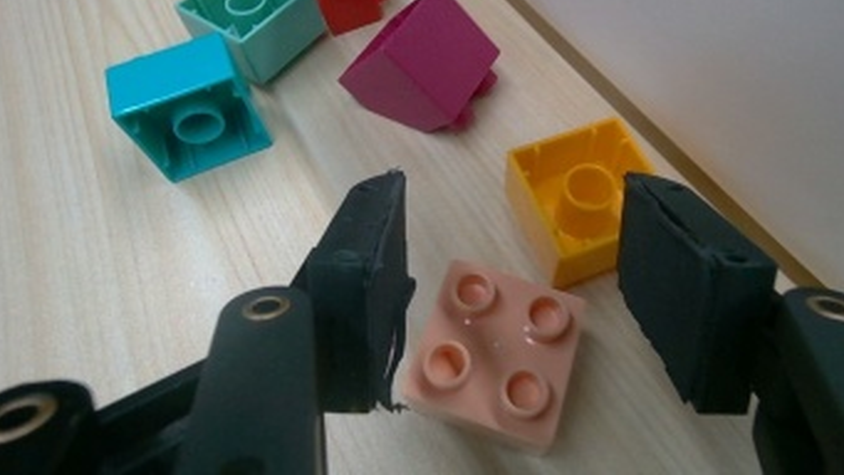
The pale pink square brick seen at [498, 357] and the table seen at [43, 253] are 13.0 centimetres apart.
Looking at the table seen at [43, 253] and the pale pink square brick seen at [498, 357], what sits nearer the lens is the pale pink square brick.
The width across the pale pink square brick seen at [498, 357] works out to 3.0 centimetres.
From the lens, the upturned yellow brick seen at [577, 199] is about 13.8 centimetres away.
